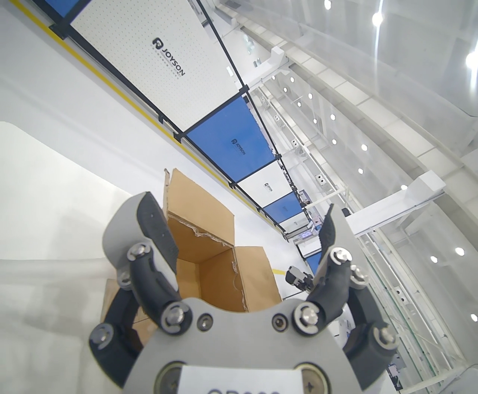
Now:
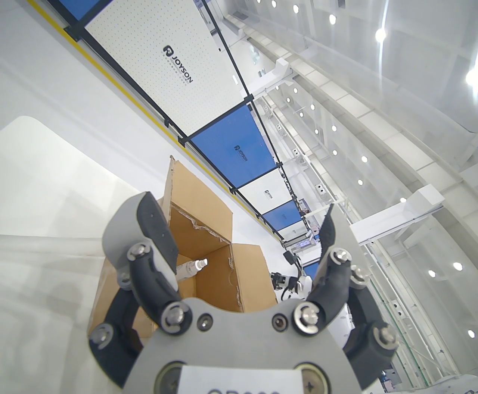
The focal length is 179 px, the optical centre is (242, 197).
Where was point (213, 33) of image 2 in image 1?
[204, 25]
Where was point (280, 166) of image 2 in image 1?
[279, 158]
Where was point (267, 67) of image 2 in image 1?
[262, 57]
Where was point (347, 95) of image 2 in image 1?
[345, 82]
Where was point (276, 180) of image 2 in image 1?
[275, 172]
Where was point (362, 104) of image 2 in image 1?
[360, 91]
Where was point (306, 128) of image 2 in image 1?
[304, 118]
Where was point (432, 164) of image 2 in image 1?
[433, 150]
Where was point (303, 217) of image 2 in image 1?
[304, 208]
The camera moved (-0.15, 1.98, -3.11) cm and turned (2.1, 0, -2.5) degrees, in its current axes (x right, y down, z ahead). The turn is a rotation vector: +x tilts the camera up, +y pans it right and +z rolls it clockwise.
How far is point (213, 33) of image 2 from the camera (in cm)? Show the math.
Same point in image 1: (204, 25)
Lens distortion: too large to triangulate
Depth ≈ 176.0 cm
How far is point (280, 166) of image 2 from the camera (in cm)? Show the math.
Same point in image 1: (279, 158)
Lens distortion: small
Without the rotation = (279, 158) rotated by (-2.1, 0, 2.5) degrees = (280, 166)
Disparity in x = 280 - 280 = 0 px, too small to triangulate
Depth ≈ 338.9 cm
